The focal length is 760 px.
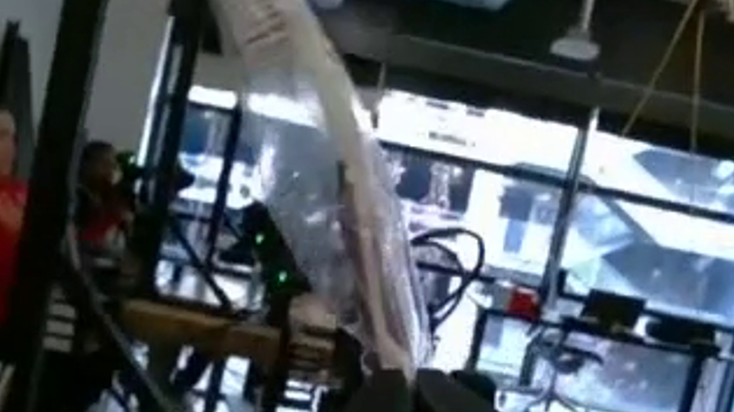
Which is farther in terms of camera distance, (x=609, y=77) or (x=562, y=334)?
(x=609, y=77)

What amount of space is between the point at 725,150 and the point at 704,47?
62.3cm

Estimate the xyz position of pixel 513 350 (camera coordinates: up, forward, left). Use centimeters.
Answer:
(-85.3, 442.9, -86.3)

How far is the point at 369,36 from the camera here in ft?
15.503

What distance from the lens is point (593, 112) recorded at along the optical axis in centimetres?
465.3

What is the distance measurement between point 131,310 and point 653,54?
3.865 meters

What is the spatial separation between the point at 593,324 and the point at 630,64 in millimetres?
1633

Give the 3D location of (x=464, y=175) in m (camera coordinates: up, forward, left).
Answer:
(0.177, 4.688, -0.594)

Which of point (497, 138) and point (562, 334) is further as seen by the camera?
point (497, 138)

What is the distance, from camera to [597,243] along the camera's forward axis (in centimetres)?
467.5

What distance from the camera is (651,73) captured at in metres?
4.663

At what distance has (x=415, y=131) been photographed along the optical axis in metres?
4.696

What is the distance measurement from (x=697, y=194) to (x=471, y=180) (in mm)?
1369

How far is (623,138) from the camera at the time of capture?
15.297ft

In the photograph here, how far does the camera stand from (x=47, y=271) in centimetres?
76.3

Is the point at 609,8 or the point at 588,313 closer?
the point at 588,313

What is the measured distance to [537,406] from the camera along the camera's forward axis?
444.2cm
